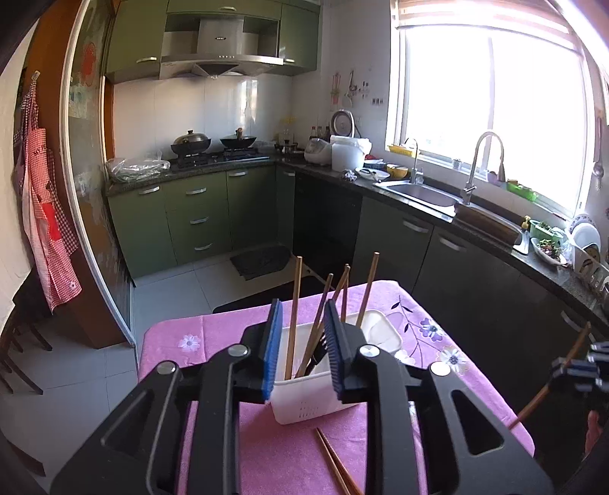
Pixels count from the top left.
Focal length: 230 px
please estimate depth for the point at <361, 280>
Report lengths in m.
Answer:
1.295 metres.
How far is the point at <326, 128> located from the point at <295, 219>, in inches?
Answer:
34.1 inches.
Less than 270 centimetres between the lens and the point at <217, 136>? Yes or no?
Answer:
Yes.
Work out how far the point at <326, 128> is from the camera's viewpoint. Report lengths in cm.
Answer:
182.5 centimetres.
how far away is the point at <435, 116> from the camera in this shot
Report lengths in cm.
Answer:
120.4 centimetres.
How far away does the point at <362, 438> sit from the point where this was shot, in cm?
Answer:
24.2 centimetres.
